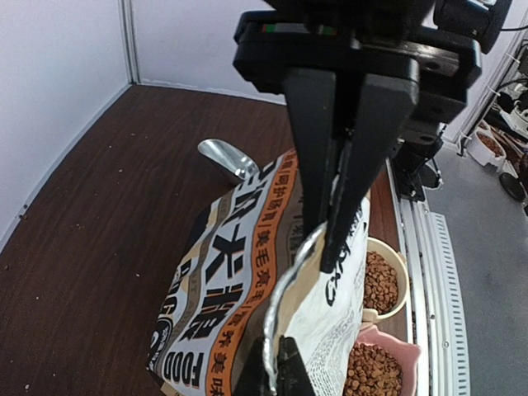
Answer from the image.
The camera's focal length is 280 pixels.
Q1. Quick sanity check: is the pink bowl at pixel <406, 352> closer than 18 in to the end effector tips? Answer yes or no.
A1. Yes.

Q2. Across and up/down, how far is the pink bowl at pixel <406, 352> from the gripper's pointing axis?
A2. Right 6.6 in, down 7.9 in.

